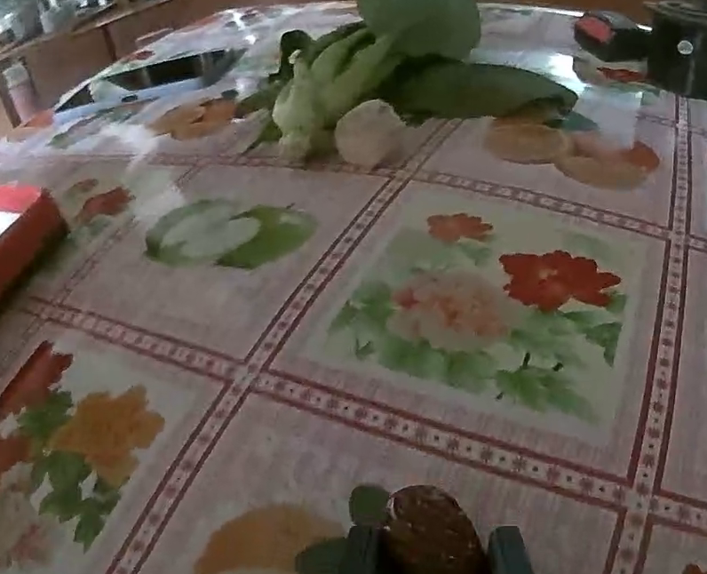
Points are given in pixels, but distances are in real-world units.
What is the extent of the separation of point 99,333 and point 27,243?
85 mm

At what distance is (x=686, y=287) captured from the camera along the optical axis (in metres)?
0.17

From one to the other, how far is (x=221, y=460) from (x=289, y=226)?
0.11m

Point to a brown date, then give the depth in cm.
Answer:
(437,562), 9.9 cm

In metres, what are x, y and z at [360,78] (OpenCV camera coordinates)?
(0.001, -0.109, 0.271)

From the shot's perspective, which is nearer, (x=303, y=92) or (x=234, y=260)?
(x=234, y=260)

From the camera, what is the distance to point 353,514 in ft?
0.42

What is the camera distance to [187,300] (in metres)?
0.20

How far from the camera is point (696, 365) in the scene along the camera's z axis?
0.14m

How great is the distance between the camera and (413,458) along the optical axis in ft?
0.45

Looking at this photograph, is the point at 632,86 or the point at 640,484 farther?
the point at 632,86

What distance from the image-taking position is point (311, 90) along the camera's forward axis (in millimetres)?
260

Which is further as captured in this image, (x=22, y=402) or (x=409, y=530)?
(x=22, y=402)

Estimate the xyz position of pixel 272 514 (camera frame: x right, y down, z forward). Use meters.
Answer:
(-0.022, 0.058, 0.132)

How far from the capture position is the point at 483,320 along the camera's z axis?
0.17 m

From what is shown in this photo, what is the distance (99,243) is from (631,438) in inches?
9.67

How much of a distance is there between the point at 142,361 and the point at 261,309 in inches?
1.83

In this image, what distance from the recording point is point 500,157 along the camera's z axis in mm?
249
